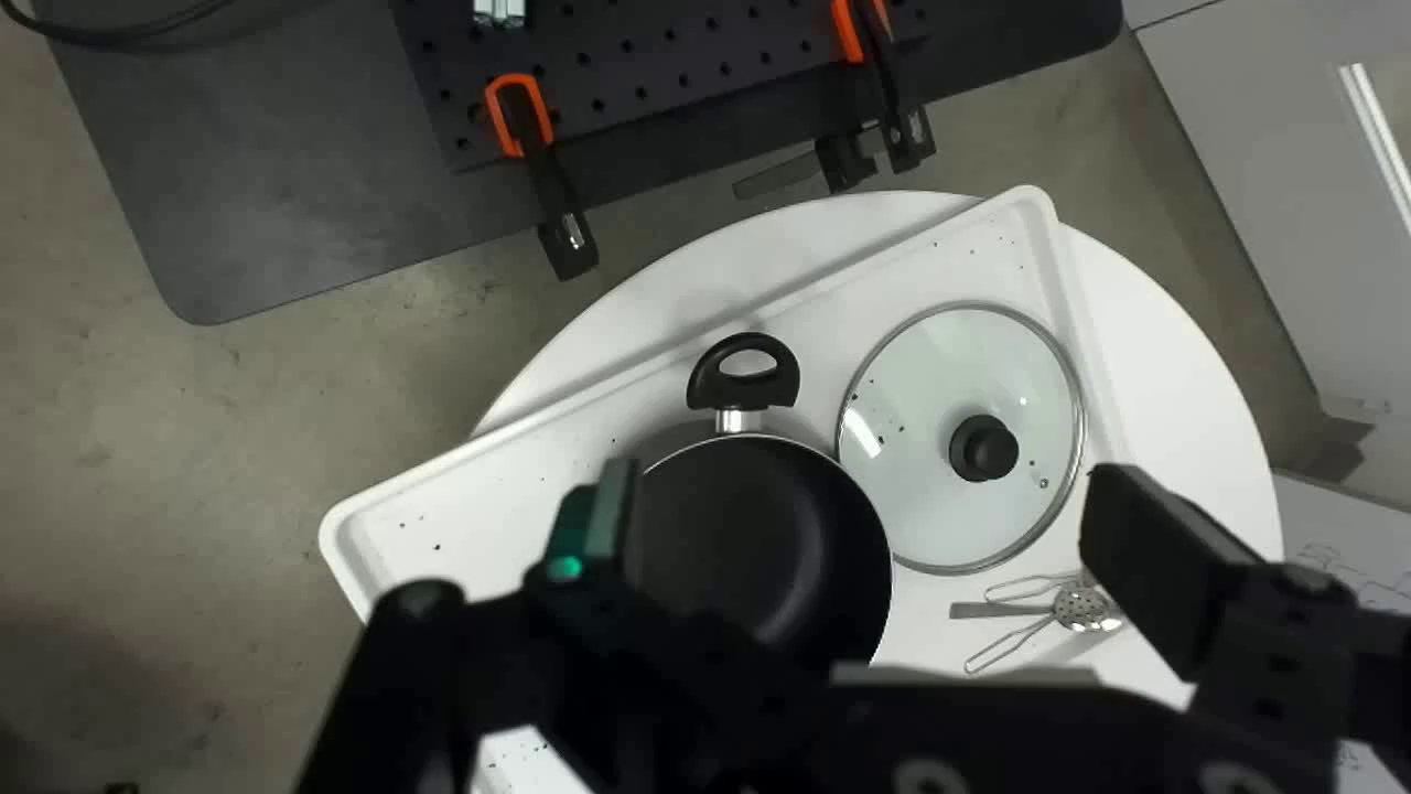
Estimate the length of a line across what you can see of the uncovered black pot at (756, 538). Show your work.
Actual span ≈ 21.0 cm
Edges: (650, 441), (887, 545)
Span in pixels = √((887 - 650)² + (545 - 441)²) = 259 px
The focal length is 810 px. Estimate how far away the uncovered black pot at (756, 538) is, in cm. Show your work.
Distance from the camera = focal length × actual span / span in pixels = 810 × 21.0 / 259 = 65.7 cm
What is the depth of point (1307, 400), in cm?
198.9
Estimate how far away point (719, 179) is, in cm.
143.3
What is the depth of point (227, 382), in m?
1.30
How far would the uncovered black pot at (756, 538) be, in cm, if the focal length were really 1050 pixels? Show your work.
Distance from the camera = focal length × actual span / span in pixels = 1050 × 21.0 / 259 = 85.1 cm
